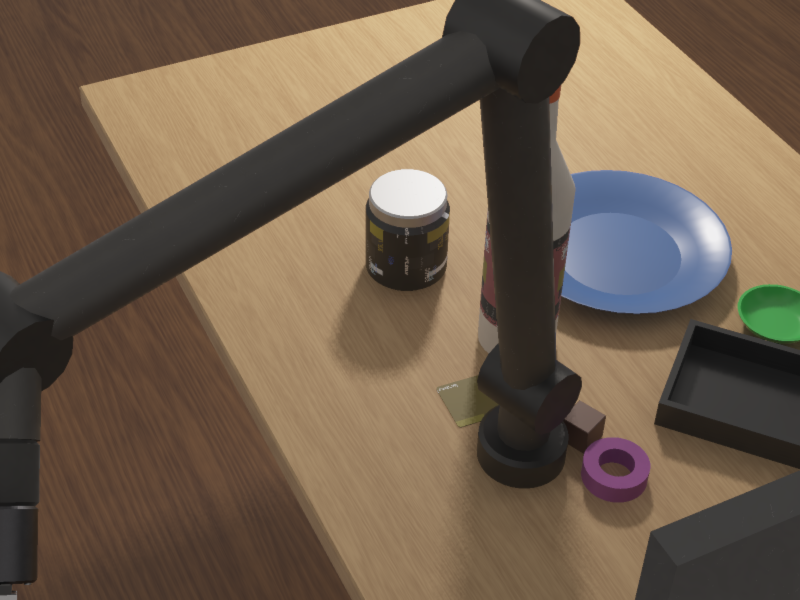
<question>Report the depth value at the block at [584, 426]. (Unit: cm) Format: JSON</question>
<answer>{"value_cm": 122}</answer>
<question>For this image, determine the depth of the surface at [77, 411]. (Unit: cm) Format: JSON</question>
<answer>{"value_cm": 233}</answer>
<question>What's the depth to the plate at [641, 244] in cm? Format: JSON</question>
<answer>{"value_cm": 144}</answer>
<question>distance from camera to the jar at [407, 230] in cm? Format: JSON</question>
<answer>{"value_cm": 133}</answer>
<question>Would you say the surface at [589, 404] lies more than 90 centimetres from where the camera is? Format: JSON</question>
<answer>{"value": true}</answer>
